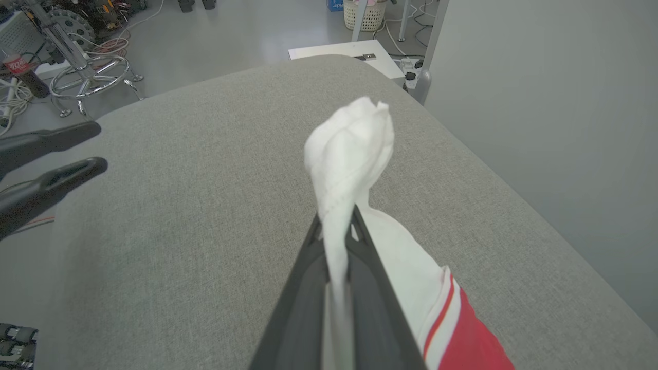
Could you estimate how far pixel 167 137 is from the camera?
33.2 cm

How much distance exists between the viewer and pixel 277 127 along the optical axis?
331 millimetres

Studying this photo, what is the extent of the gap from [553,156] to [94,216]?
64.8cm

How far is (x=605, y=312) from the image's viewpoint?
20.4 cm

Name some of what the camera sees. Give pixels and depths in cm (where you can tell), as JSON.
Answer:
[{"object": "grey wall", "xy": [545, 103], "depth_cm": 39.1}, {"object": "bunched white sleeve", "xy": [349, 149]}]

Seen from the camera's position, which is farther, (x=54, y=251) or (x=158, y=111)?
(x=158, y=111)

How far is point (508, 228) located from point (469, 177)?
0.07m

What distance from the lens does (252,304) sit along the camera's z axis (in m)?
0.20

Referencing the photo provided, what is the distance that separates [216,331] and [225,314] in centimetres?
1.3

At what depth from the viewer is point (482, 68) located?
0.48 metres

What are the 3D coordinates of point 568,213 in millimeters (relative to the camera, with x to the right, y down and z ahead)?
(400, 50, 408)

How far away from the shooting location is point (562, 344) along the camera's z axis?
185 mm

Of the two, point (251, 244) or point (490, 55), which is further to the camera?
point (490, 55)

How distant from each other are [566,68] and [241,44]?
1327mm

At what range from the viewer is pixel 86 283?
0.23 m

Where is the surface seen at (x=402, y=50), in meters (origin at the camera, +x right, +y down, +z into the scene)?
(0.351, -0.636, 1.193)

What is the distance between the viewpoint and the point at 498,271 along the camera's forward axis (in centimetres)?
21.8

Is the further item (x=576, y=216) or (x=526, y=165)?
(x=526, y=165)
